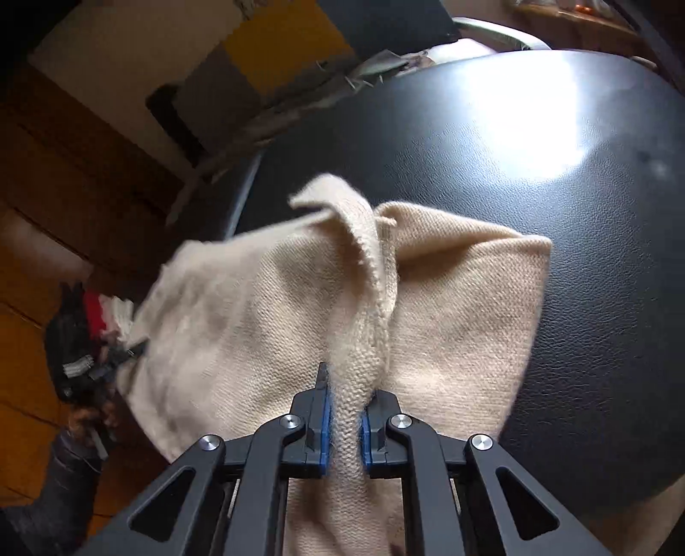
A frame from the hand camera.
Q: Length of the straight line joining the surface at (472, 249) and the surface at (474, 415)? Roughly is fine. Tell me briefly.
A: Roughly 9cm in a straight line.
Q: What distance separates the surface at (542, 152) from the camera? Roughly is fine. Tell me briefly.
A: About 14cm from the camera.
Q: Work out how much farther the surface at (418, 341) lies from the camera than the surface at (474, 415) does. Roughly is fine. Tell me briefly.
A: Roughly 3cm farther from the camera.
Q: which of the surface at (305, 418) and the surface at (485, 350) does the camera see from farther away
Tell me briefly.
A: The surface at (485, 350).
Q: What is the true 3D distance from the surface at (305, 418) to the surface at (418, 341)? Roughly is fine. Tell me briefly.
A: 8cm
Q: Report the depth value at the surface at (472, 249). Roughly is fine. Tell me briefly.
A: Depth: 13cm.
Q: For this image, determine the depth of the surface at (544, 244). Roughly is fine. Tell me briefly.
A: About 11cm.
